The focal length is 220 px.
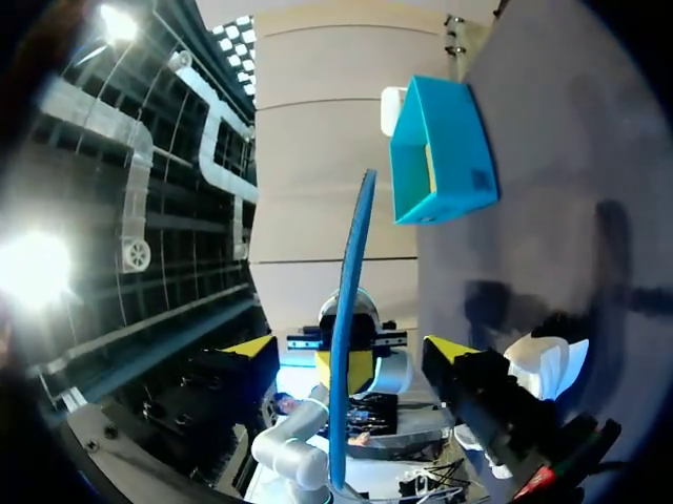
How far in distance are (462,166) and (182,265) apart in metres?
4.978

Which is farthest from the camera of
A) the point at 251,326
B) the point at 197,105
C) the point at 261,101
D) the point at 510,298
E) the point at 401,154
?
the point at 251,326

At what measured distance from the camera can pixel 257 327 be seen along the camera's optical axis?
5.877 meters

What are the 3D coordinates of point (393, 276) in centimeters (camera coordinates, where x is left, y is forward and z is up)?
(-33.4, 172.7, -14.6)

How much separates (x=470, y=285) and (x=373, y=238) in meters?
1.273

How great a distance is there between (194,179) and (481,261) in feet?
17.175

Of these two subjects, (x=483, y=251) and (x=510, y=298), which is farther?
(x=483, y=251)

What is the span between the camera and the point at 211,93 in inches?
125.44

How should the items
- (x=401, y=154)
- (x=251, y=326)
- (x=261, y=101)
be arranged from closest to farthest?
(x=401, y=154), (x=261, y=101), (x=251, y=326)

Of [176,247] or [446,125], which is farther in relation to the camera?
[176,247]

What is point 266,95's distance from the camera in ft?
4.848

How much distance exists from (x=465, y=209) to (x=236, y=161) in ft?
20.386

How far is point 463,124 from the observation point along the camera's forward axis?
13.75 inches

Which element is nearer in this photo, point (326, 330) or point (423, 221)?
point (326, 330)

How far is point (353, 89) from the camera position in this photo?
1505 millimetres

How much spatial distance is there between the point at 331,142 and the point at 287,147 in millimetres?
391

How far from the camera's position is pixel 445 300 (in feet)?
2.124

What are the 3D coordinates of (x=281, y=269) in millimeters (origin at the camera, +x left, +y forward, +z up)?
(563, 1713, -89)

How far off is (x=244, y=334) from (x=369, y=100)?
20.483 ft

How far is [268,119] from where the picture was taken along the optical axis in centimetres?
159.7

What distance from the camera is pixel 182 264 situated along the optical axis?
363.2 centimetres

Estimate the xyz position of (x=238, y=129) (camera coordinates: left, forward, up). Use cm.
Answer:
(299.9, 457.8, 340.7)

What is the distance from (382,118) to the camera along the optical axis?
151.8 cm
